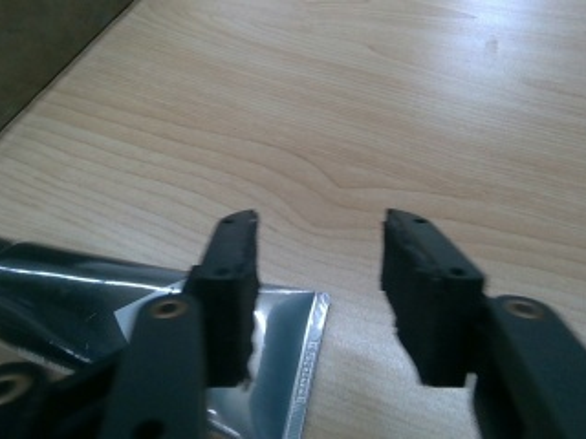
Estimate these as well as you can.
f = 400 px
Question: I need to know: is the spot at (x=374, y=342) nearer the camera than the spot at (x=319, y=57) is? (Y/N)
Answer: Y

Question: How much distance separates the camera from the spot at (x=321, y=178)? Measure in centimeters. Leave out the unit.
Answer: 19.9

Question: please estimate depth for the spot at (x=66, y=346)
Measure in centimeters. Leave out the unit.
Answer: 13.2

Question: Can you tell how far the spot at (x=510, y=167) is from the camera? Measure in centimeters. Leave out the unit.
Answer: 19.5

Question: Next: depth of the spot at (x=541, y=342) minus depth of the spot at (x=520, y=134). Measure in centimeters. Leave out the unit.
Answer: -14.4

